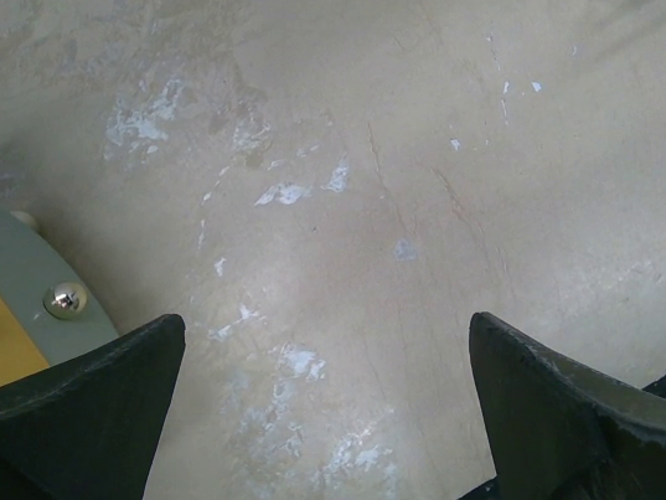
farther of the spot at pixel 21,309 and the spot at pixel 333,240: The spot at pixel 333,240.
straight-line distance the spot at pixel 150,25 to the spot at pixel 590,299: 378 mm.
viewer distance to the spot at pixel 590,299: 344 mm.
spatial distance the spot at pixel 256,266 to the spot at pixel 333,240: 59 mm.
